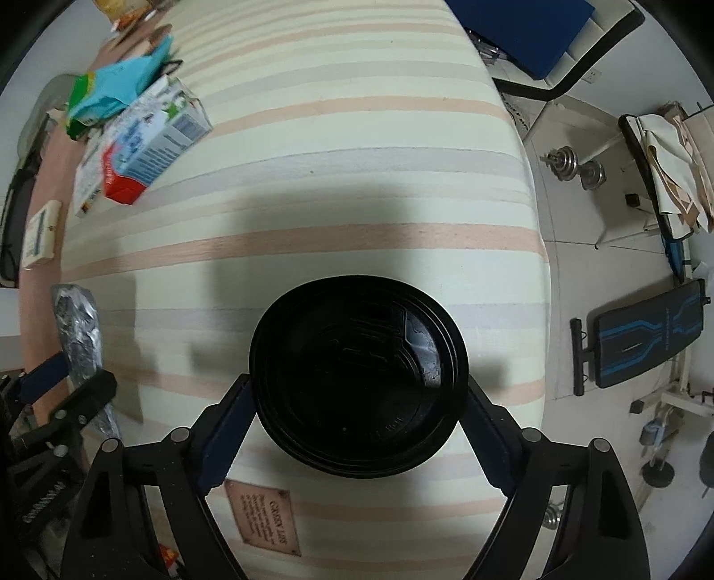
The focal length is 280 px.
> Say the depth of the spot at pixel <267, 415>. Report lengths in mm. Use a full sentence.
The spot at pixel <267, 415> lies at roughly 98 millimetres from the camera.
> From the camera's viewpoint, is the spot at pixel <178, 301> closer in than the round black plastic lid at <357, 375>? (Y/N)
N
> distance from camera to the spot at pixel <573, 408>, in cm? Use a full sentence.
The depth of the spot at pixel <573, 408> is 78.4 centimetres.
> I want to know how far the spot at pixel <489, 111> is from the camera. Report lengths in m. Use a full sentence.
Seen from the camera, the spot at pixel <489, 111> lies at a depth of 0.123 metres.
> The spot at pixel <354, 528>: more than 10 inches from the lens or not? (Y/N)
N
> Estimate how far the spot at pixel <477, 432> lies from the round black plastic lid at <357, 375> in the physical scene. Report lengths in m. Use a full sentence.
Between the round black plastic lid at <357, 375> and the spot at pixel <477, 432>, the distance is 0.049 metres.
